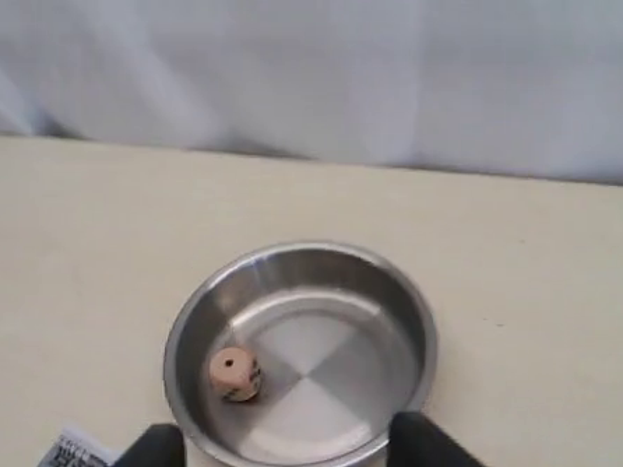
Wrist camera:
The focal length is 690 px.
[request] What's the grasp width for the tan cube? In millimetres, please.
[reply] 35 mm
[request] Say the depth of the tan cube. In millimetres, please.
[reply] 458 mm
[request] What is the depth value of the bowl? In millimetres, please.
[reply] 497 mm
